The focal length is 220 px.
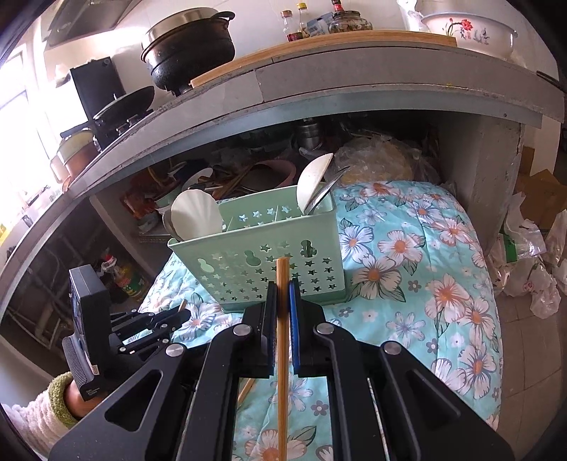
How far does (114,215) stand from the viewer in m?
0.84

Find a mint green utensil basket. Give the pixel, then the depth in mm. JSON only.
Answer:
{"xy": [269, 259], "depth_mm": 227}

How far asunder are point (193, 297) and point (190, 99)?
0.34 m

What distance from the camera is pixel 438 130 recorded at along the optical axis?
0.46 meters

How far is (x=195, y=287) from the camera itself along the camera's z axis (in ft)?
1.14

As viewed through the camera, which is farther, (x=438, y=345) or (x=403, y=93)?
(x=403, y=93)

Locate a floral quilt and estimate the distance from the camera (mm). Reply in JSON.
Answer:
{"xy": [425, 284], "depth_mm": 227}

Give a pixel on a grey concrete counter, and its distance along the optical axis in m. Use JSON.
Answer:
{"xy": [354, 78], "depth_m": 0.229}

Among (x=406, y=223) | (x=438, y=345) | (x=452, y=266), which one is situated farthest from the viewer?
(x=406, y=223)

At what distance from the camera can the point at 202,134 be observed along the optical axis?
39.7 centimetres

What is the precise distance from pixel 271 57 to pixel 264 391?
1.420ft

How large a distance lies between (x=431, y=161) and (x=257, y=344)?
26.04 inches

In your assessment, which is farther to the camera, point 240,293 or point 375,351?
point 240,293

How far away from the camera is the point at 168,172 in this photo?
3.554 feet

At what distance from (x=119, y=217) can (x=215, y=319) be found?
93.2 cm

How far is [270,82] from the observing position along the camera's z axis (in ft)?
0.87

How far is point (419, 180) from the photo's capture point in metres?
0.48

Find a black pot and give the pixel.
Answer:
(188, 50)

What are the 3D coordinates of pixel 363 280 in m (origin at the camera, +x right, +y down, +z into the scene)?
(0.109, 0.061, 0.272)

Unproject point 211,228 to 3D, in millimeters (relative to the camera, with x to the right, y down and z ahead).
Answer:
(-92, -8, 278)

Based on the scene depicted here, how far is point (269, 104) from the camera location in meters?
0.29
